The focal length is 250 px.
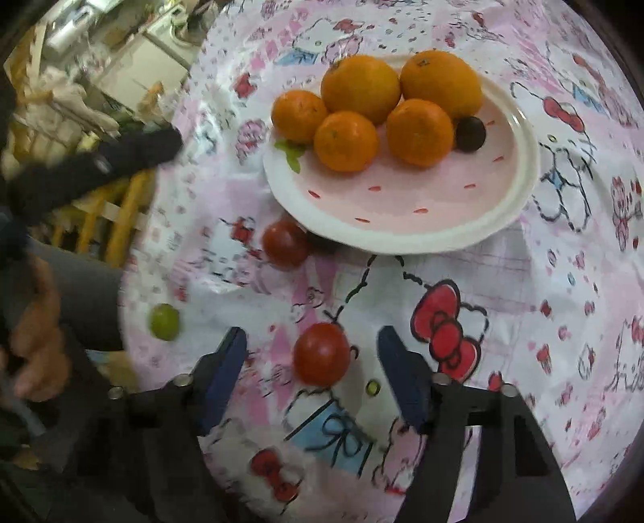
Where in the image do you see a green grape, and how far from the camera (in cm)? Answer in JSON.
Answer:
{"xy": [164, 322], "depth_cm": 17.4}

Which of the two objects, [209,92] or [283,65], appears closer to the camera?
[283,65]

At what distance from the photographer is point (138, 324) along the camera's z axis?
0.681 ft

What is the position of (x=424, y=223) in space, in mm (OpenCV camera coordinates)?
(64, -25, 130)

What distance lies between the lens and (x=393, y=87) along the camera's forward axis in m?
0.131

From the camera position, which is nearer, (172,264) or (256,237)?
(256,237)

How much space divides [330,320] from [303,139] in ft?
0.407

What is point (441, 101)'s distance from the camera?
11.8cm

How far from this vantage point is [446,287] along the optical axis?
0.400 ft

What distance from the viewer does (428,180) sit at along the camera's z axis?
0.465ft

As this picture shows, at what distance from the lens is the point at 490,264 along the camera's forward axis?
0.110 metres

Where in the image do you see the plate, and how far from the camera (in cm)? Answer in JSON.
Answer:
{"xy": [403, 237], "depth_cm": 11.9}

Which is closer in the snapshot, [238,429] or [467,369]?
[467,369]

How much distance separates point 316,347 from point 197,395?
7.1cm

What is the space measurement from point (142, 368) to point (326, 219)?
225mm

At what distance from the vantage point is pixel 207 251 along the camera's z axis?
0.192 m

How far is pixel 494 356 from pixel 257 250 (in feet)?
0.547

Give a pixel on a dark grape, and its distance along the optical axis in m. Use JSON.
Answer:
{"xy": [470, 134], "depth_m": 0.121}

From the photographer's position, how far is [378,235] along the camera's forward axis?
125mm

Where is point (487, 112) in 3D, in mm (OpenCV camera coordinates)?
(132, -116, 123)
